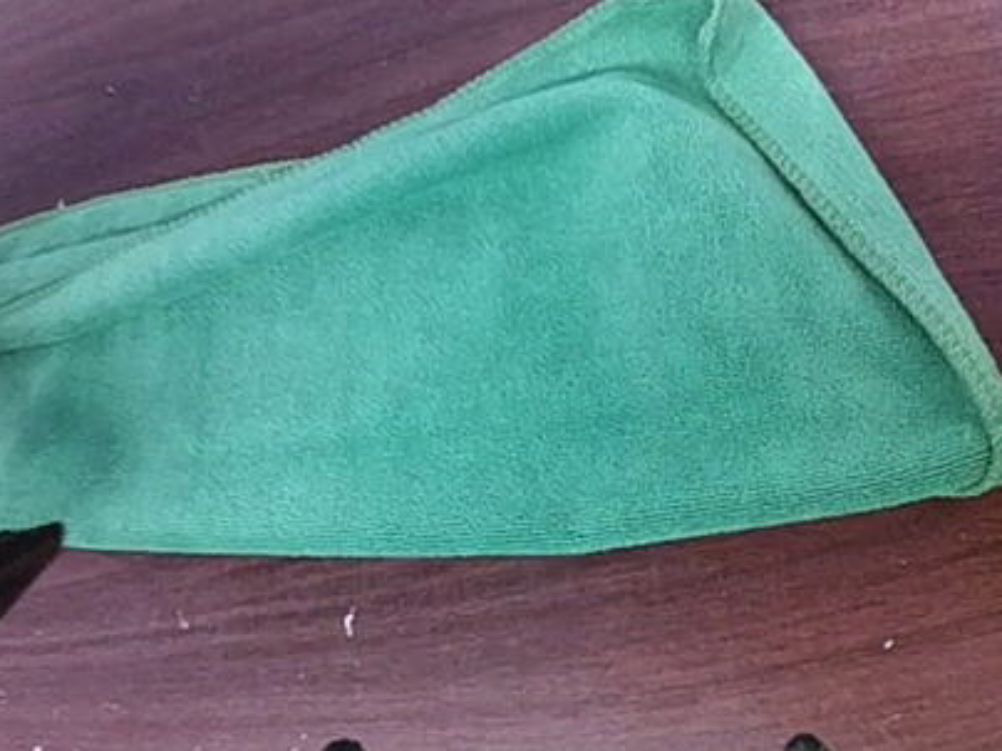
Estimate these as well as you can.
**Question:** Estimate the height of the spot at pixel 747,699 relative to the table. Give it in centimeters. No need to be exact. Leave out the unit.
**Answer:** 0

